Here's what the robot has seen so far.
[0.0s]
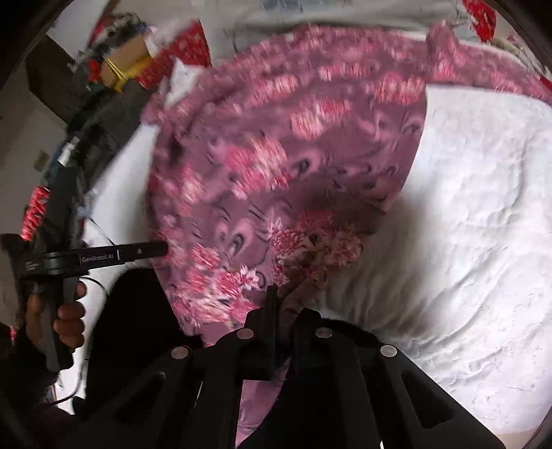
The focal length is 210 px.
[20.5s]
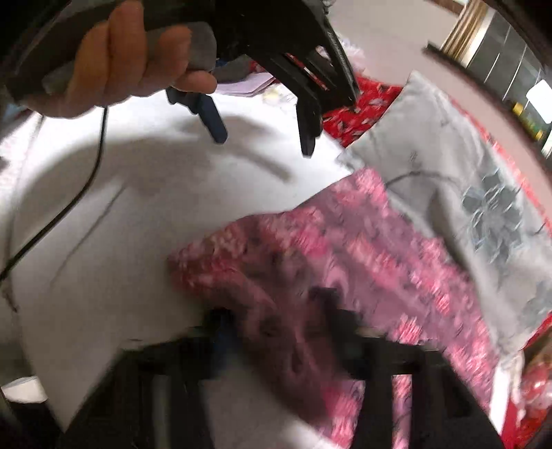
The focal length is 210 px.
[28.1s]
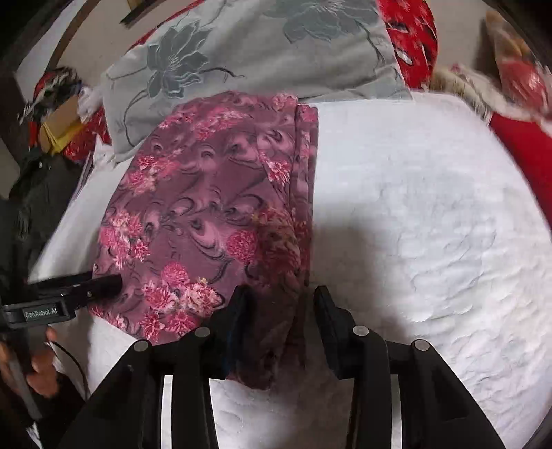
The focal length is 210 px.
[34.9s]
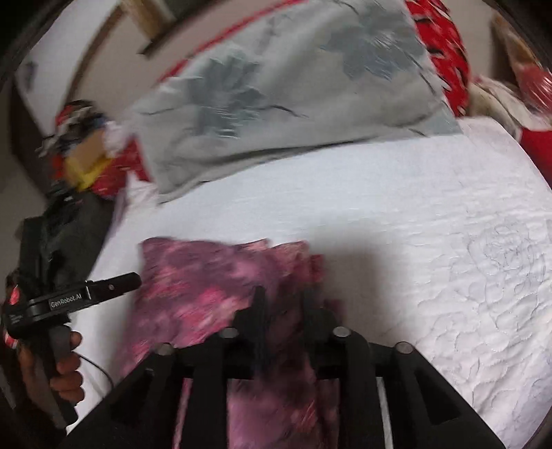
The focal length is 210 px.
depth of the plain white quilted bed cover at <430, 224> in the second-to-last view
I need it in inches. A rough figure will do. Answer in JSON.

{"estimate_in": 4}

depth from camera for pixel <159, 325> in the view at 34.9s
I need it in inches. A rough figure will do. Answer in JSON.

{"estimate_in": 6}

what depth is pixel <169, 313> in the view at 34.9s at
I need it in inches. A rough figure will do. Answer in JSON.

{"estimate_in": 6}

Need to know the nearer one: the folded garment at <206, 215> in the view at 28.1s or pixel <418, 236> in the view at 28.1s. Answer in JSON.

{"estimate": "pixel <418, 236> in the view at 28.1s"}

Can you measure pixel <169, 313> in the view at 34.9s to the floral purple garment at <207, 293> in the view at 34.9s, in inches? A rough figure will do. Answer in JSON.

{"estimate_in": 2}

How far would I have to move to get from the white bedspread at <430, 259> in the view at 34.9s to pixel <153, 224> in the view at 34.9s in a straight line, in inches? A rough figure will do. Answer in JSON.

{"estimate_in": 19}

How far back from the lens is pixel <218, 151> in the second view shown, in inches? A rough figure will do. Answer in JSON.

{"estimate_in": 7}

